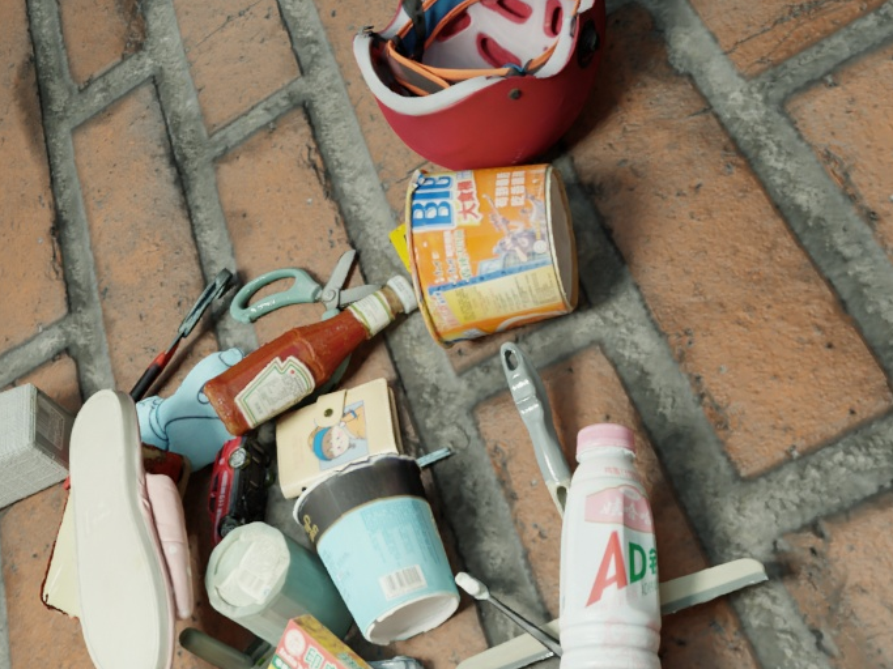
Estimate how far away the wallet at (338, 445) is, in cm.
105.5
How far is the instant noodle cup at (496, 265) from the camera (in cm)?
98.1
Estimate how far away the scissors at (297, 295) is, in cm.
113.7
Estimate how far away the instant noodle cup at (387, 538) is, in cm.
93.4
